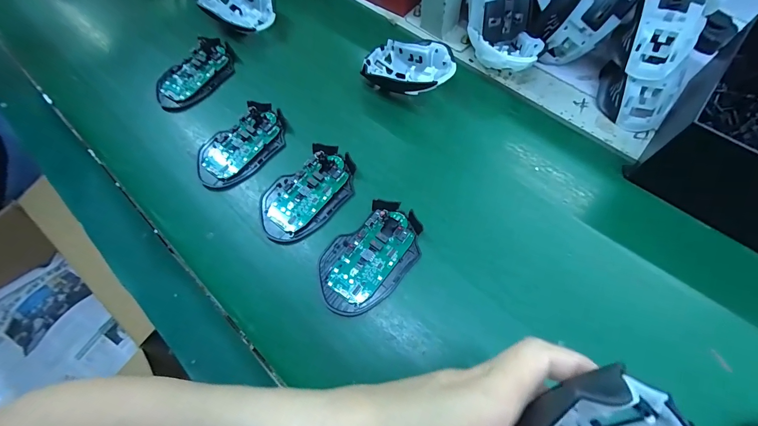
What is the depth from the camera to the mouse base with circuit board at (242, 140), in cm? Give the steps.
Edge pixels: (203, 184), (280, 110)
True size across the line of sight ~ 12.3 cm
Size in pixels = sqrt((280 - 203)**2 + (184 - 110)**2) = 107 px
Focal length ~ 330 px
Depth = focal length * true size / size in pixels = 330 * 12.3 / 107 = 37.9 cm
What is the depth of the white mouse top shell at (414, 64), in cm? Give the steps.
Edge pixels: (362, 66), (456, 68)
True size across the line of sight ~ 11.4 cm
Size in pixels = sqrt((456 - 362)**2 + (68 - 66)**2) = 94 px
Depth = focal length * true size / size in pixels = 330 * 11.4 / 94 = 40.0 cm
